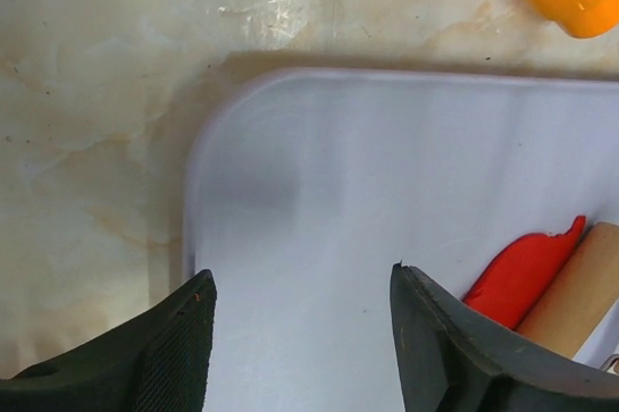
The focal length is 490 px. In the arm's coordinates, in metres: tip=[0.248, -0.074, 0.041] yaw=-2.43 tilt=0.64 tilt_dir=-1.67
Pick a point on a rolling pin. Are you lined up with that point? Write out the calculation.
Rolling pin: pixel (597, 272)
Going straight down, the gripper lands at: (271, 239)
Error right in the picture ≈ 0.179 m
Error up in the picture ≈ -0.058 m
Picture right, in the arm's axes = (cos(yaw), sin(yaw)) = (cos(-2.43), sin(-2.43)) = (-0.757, -0.653)
Picture up, in the arm's axes = (-sin(yaw), cos(yaw)) = (0.653, -0.757)
Move = error right × picture right + error up × picture up = 0.179 × (-0.757, -0.653) + (-0.058) × (0.653, -0.757) = (-0.173, -0.073) m
Goal = tip + move = (0.248, -0.074) + (-0.173, -0.073) = (0.075, -0.147) m
Length of the move = √((-0.173)² + (-0.073)²) = 0.188 m
Lined up (within 0.02 m)? 0.188 ≥ 0.02, so no
